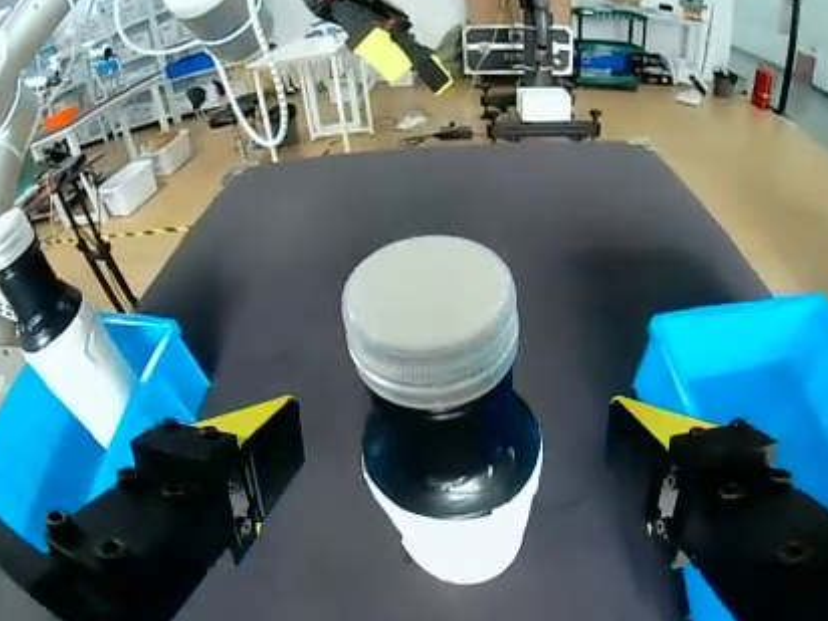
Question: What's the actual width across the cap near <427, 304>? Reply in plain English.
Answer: Approximately 3.7 centimetres.

